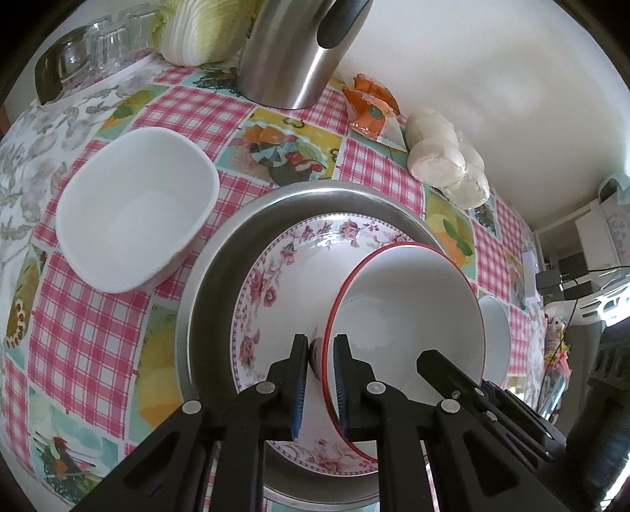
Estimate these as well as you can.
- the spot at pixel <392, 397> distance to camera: 2.9in
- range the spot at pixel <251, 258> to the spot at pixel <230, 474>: 4.2in
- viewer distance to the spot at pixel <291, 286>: 6.2in
